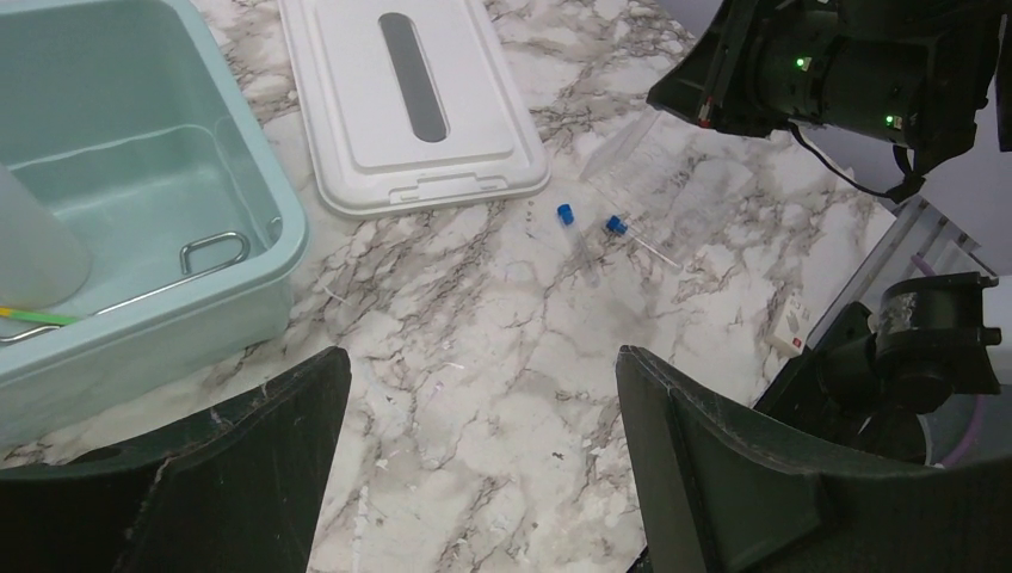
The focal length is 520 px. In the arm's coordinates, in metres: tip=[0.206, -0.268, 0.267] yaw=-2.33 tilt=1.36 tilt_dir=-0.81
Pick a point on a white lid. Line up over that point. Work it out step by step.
White lid: at (426, 146)
Spot straight below the gripper: (413, 480)
Offset right in the picture ~ -0.015 m, after correcting for the viewing angle (in raw pixels, the point is right of the landing spot)
Offset up in the picture ~ 0.285 m
Picture right, in the arm's axes = (cos(yaw), sin(yaw)) = (cos(-2.33), sin(-2.33)) = (-0.688, -0.725)
Picture up, in the arm's axes = (-sin(yaw), cos(yaw)) = (0.725, -0.688)
Move = offset right * picture right + offset up * picture up = -0.015 * (-0.688, -0.725) + 0.285 * (0.725, -0.688) = (0.217, -0.185) m
New position = tip + move = (0.206, -0.268) + (0.217, -0.185) = (0.423, -0.453) m
Length of the move = sqrt(0.217**2 + (-0.185)**2) = 0.285 m
Lined up before the move (within 0.02 m)? 0.285 >= 0.02, so no
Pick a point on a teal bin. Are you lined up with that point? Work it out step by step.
Teal bin: at (135, 149)
Spot straight below the gripper: (413, 480)
Offset right in the picture ~ -0.228 m
Offset up in the picture ~ 0.220 m
Picture right, in the arm's axes = (cos(yaw), sin(yaw)) = (cos(-2.33), sin(-2.33)) = (-0.688, -0.725)
Picture up, in the arm's axes = (-sin(yaw), cos(yaw)) = (0.725, -0.688)
Move = offset right * picture right + offset up * picture up = -0.228 * (-0.688, -0.725) + 0.220 * (0.725, -0.688) = (0.316, 0.014) m
New position = tip + move = (0.206, -0.268) + (0.316, 0.014) = (0.522, -0.254) m
Length of the move = sqrt(0.316**2 + 0.014**2) = 0.316 m
Lined up (within 0.02 m)? 0.316 >= 0.02, so no
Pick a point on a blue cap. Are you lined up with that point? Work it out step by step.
Blue cap: at (563, 209)
Spot straight below the gripper: (413, 480)
Offset right in the picture ~ 0.117 m
Offset up in the picture ~ 0.242 m
Picture right, in the arm's axes = (cos(yaw), sin(yaw)) = (cos(-2.33), sin(-2.33)) = (-0.688, -0.725)
Picture up, in the arm's axes = (-sin(yaw), cos(yaw)) = (0.725, -0.688)
Move = offset right * picture right + offset up * picture up = 0.117 * (-0.688, -0.725) + 0.242 * (0.725, -0.688) = (0.095, -0.251) m
New position = tip + move = (0.206, -0.268) + (0.095, -0.251) = (0.301, -0.519) m
Length of the move = sqrt(0.095**2 + (-0.251)**2) = 0.268 m
Lined up (within 0.02 m)? 0.268 >= 0.02, so no
